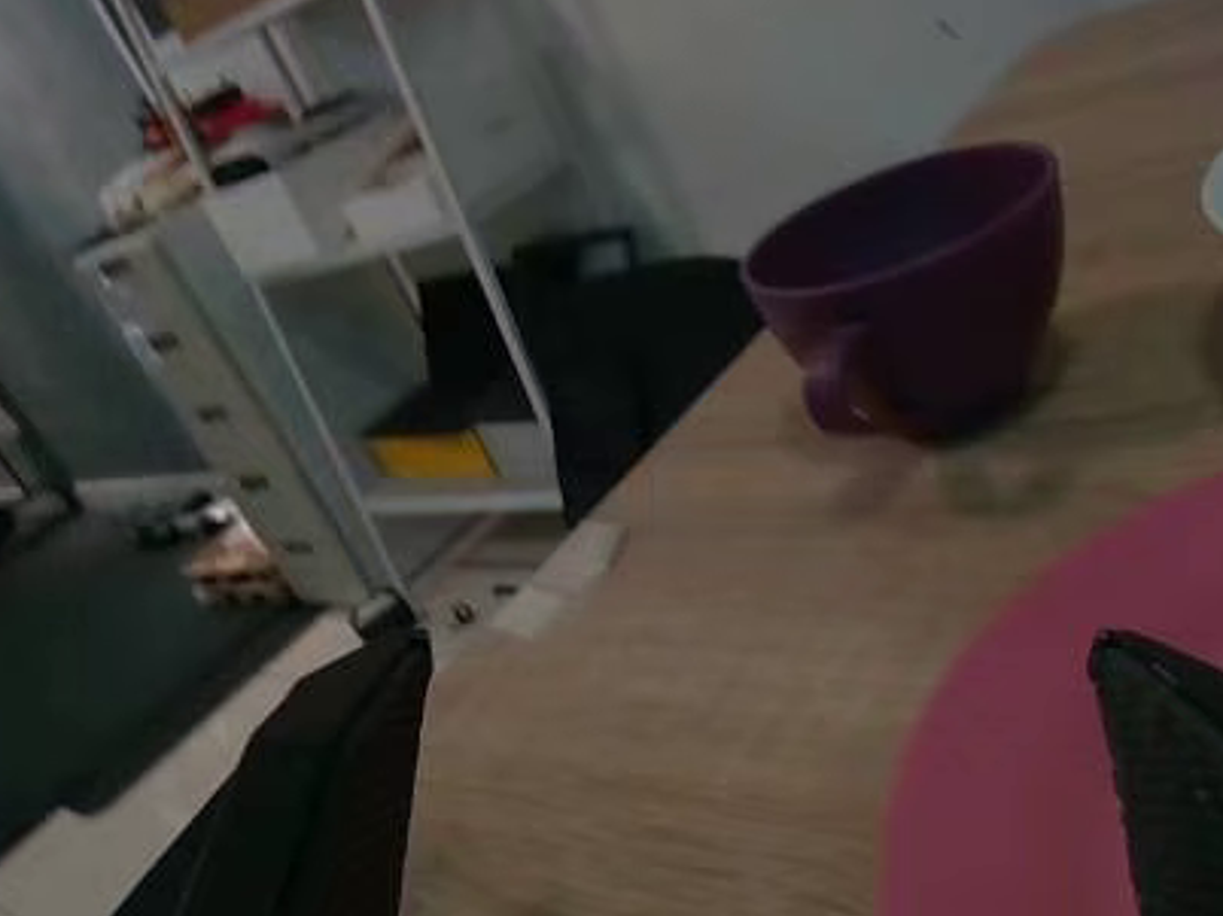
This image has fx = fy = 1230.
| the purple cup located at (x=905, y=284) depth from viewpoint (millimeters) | 310 |
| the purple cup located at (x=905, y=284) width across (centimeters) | 7.4 |
